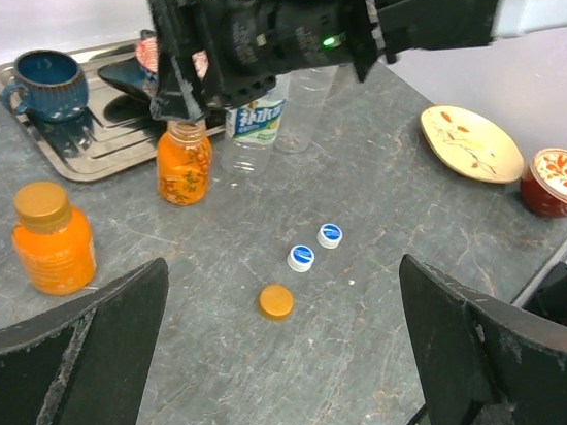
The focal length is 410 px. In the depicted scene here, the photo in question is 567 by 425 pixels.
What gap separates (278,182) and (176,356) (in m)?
0.28

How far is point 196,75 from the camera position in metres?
0.32

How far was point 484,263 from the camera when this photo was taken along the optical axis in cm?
57.3

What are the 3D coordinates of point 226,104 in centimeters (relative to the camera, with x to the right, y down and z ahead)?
(-4.6, -8.7, 32.8)

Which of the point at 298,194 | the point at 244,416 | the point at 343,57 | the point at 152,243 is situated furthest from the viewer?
the point at 298,194

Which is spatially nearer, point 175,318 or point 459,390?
point 459,390

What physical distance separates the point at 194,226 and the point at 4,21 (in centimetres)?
42.0

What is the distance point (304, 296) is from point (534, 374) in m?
0.41

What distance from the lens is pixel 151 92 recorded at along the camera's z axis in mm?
576

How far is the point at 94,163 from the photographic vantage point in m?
0.52

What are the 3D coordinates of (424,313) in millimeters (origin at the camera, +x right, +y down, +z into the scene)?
(43, 31, 122)

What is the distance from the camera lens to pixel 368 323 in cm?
46.9

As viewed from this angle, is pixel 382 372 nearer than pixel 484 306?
No

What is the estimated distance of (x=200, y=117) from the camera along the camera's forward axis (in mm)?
333

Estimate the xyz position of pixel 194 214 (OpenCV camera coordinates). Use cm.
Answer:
(-11.2, 0.2, 50.7)

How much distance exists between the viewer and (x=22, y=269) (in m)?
0.41

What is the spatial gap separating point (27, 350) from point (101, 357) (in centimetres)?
2.8

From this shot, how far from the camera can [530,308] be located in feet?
1.76

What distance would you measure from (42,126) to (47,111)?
2.3 centimetres

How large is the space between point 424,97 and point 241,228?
0.54 metres

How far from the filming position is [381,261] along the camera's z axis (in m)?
0.53

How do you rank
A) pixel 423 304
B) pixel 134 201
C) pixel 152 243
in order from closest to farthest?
pixel 423 304 → pixel 152 243 → pixel 134 201

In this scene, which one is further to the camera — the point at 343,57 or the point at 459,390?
the point at 343,57
